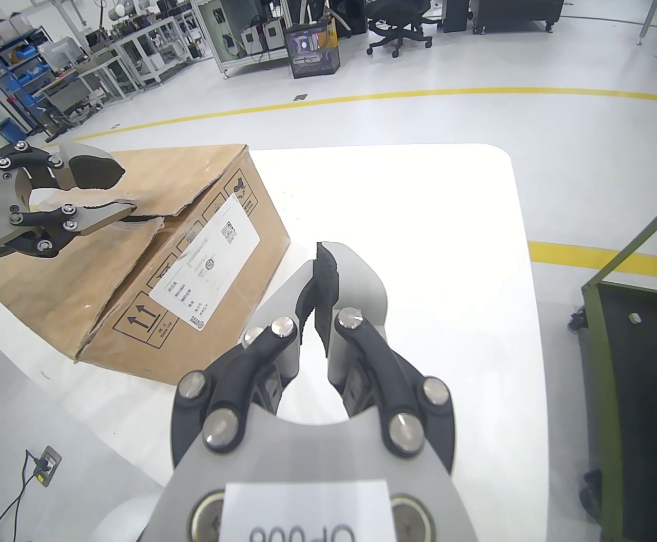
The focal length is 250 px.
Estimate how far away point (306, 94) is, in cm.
217.0
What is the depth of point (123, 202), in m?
0.221
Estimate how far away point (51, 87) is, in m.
3.353
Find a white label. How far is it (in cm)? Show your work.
Location: (197, 281)
Endpoints: (173, 314), (246, 214)
Size in pixels = sqrt((246 - 173)^2 + (314 - 214)^2) = 124 px
Actual size ≈ 12.6 cm
Depth = focal length * actual size / size in pixels = 250 * 12.6 / 124 = 25.4 cm
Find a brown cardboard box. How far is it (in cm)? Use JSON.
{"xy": [88, 299], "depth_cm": 18.6}
